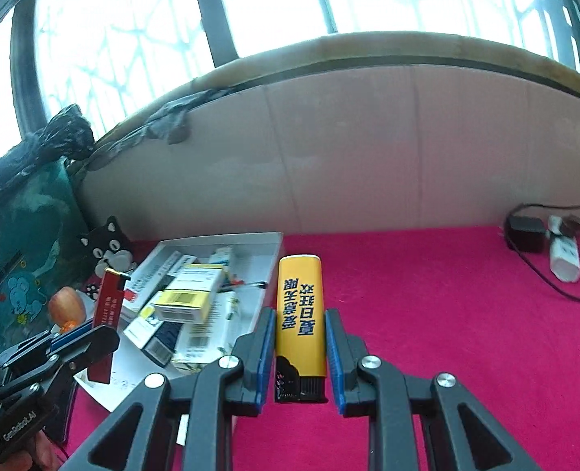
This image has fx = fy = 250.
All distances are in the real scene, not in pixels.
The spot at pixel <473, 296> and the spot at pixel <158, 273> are 42.9 cm apart.
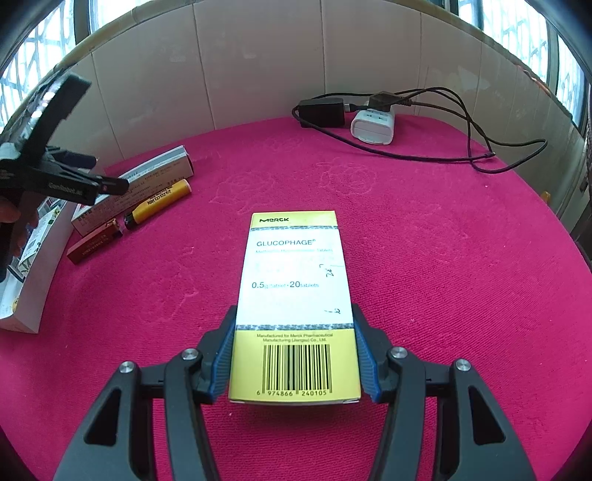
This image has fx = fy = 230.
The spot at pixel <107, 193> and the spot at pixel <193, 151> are 15.5 cm apart.
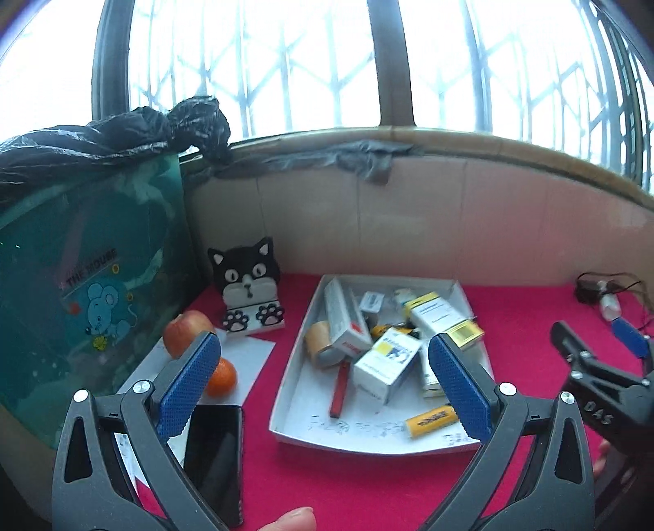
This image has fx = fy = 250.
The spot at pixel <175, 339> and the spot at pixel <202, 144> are 33.0 cm apart.
